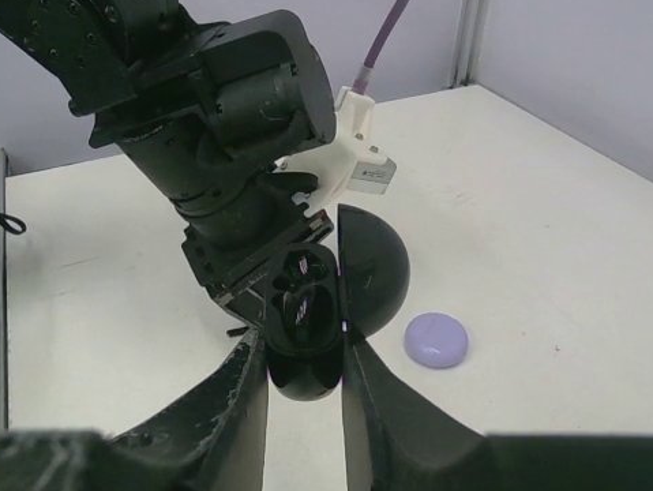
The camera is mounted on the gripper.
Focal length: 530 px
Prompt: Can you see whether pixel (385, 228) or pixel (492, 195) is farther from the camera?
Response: pixel (492, 195)

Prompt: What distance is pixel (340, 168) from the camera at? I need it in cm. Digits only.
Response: 35.4

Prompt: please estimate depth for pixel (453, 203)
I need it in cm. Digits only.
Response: 59.3

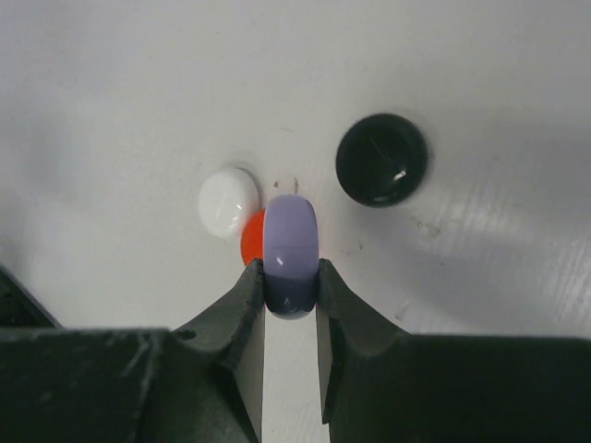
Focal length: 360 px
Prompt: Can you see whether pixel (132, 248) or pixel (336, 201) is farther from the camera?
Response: pixel (132, 248)

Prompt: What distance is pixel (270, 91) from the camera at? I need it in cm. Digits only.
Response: 24.2

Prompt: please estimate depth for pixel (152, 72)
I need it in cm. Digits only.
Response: 31.2

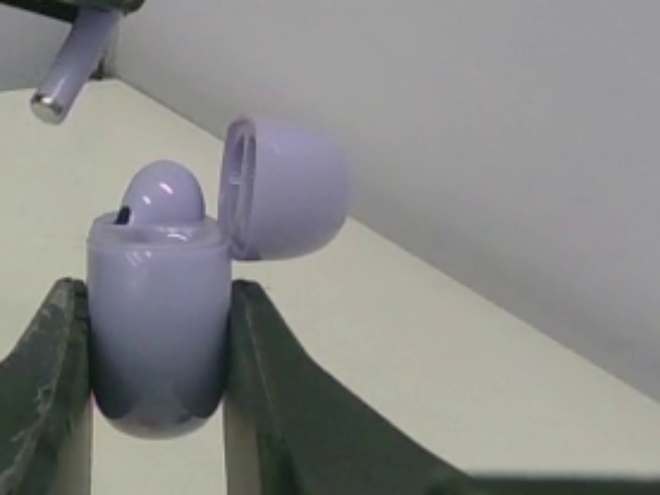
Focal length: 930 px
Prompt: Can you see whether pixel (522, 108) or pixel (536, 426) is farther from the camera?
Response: pixel (522, 108)

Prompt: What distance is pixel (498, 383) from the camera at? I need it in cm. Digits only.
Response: 60.3

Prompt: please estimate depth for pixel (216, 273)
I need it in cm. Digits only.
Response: 12.3

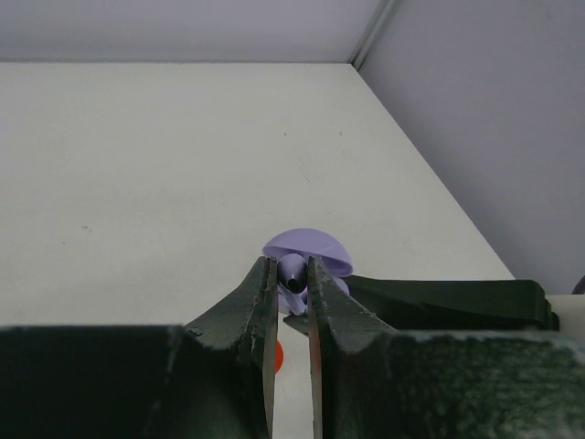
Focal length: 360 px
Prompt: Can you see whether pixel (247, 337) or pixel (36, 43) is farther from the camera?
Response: pixel (36, 43)

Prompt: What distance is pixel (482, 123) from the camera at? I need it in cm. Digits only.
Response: 66.1

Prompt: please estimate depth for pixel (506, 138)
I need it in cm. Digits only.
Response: 63.1

